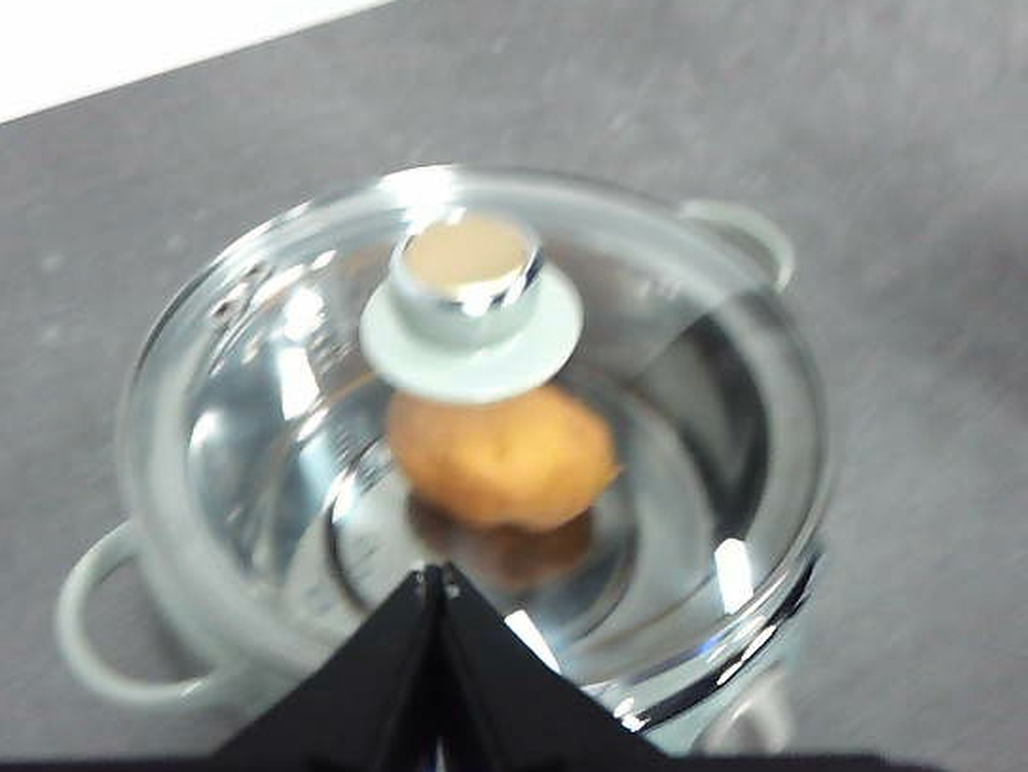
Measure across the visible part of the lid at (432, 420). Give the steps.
True size ~ 24.1 cm
Edges: (124, 408), (824, 436)
Apparent size = sqrt((824 - 124)**2 + (436 - 408)**2) = 701 px
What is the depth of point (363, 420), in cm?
38.9
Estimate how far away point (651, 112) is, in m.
0.625
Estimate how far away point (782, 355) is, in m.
0.305
